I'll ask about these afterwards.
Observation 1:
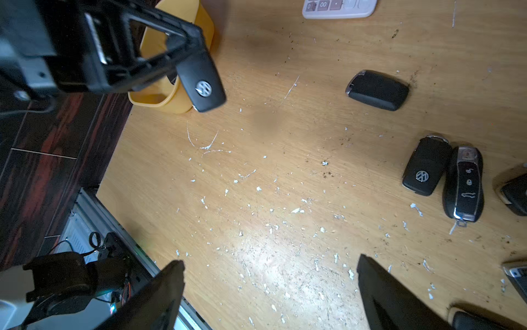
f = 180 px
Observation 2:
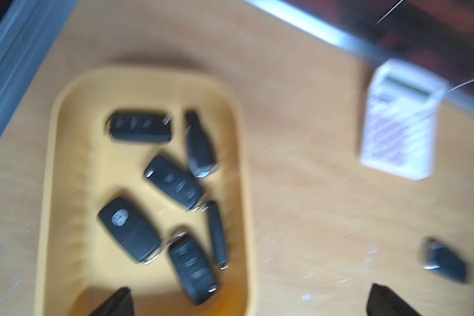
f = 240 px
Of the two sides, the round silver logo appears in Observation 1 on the right.
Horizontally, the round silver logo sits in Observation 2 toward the left.
